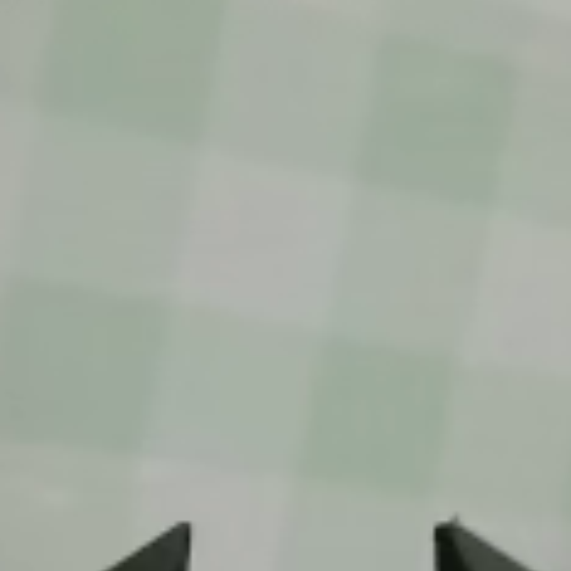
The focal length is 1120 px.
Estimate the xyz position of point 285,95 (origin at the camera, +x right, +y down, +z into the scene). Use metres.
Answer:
(0.000, -0.049, 0.291)

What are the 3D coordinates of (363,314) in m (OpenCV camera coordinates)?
(0.021, 0.008, 0.298)

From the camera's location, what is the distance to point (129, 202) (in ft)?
0.93

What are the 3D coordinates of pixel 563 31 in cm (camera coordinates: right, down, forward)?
(7.5, -6.9, 30.7)

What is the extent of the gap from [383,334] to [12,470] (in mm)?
102

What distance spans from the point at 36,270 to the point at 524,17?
5.72 inches

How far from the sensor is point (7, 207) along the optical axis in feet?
0.90

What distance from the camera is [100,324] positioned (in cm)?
28.1

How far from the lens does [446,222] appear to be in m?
0.30

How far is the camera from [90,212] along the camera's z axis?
0.918ft

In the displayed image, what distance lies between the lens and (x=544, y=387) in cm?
31.1

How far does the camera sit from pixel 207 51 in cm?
28.6

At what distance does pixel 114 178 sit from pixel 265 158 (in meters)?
0.04

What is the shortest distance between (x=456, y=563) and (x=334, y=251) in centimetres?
13.2

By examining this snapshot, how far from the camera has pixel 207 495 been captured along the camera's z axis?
0.29 m

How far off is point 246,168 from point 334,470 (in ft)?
0.27

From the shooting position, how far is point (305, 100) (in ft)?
0.96

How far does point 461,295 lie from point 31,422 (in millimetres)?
118
